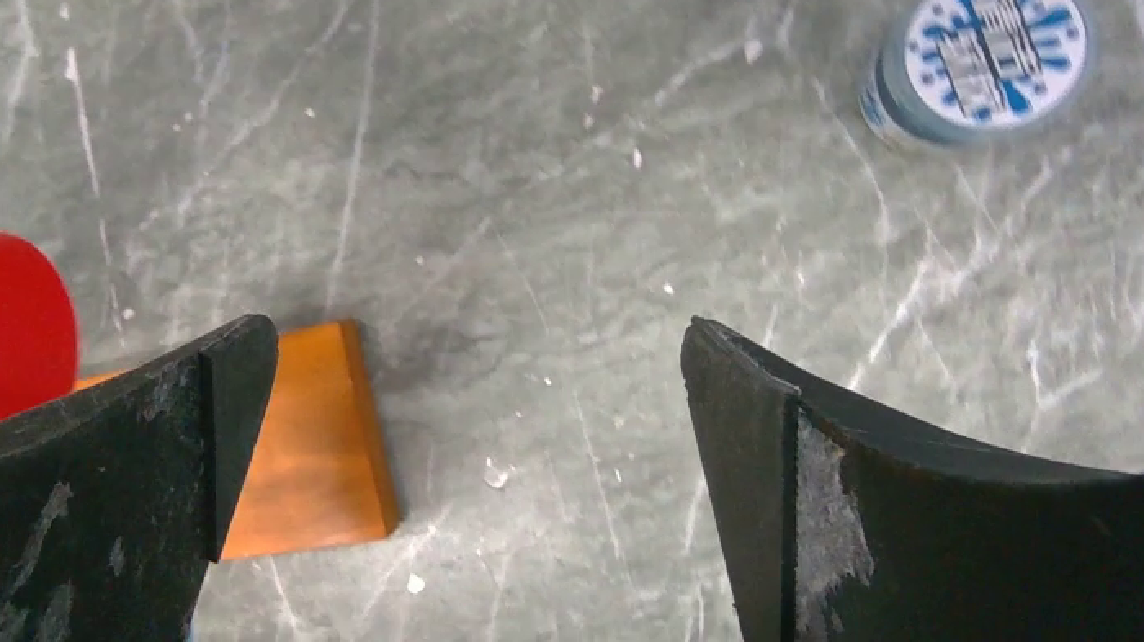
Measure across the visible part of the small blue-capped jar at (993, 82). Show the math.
Physical span ≈ 6.1 cm
Opposite edges: (918, 6), (1038, 127)
Span in pixels = √((1038 - 918)² + (127 - 6)²) = 170 px
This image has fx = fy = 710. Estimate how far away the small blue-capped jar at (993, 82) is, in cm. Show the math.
Depth = focal length · physical span / span in pixels = 710 · 6.1 / 170 = 25.5 cm
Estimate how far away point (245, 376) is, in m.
0.133
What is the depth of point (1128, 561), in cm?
4.7
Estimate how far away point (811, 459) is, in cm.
8.7
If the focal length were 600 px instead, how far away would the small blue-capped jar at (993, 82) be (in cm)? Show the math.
Depth = focal length · physical span / span in pixels = 600 · 6.1 / 170 = 21.5 cm
